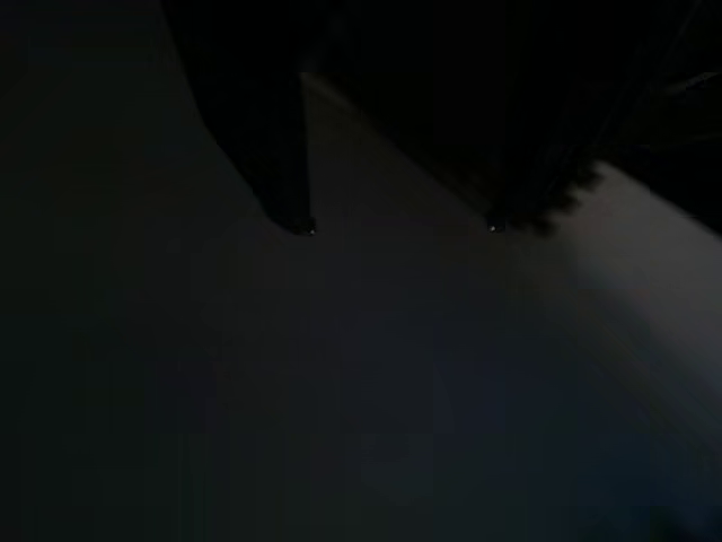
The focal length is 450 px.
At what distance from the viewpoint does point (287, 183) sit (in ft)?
0.29

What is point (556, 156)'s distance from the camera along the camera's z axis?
0.08 m

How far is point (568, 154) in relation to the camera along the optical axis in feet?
0.26

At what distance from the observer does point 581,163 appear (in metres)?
0.08
